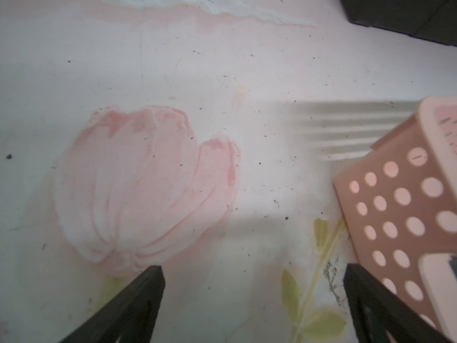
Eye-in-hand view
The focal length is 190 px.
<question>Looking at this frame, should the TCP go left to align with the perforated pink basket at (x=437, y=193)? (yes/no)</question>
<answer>No.</answer>
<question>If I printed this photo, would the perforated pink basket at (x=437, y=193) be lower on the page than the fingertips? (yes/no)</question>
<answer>No.</answer>
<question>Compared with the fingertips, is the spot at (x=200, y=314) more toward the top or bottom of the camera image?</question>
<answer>Bottom.</answer>
